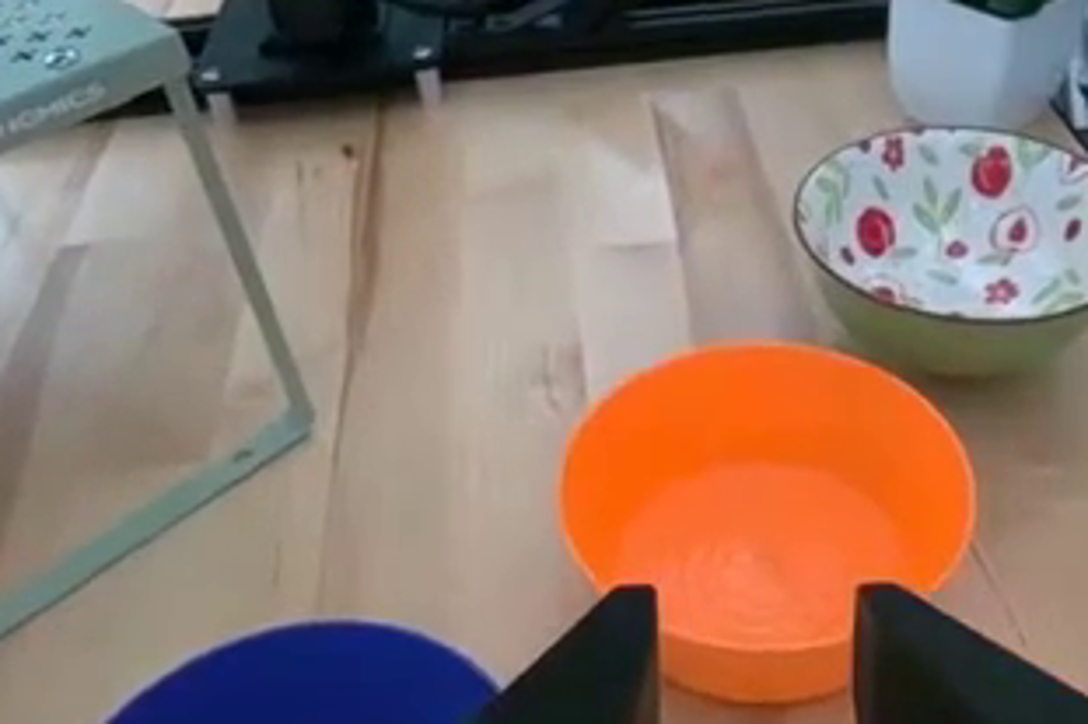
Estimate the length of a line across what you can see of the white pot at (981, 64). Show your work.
Physical size ≈ 8.1 cm
Opposite edges: (890, 55), (1072, 55)
Size in pixels = 1072 − 890 = 182 px
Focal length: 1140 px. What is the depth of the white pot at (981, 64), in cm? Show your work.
Depth = focal length × physical size / size in pixels = 1140 × 8.1 / 182 = 50.7 cm
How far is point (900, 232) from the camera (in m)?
0.443
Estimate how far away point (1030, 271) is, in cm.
43.0
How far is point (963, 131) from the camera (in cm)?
43.6
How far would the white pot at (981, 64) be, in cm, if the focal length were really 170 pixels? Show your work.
Depth = focal length × physical size / size in pixels = 170 × 8.1 / 182 = 7.6 cm
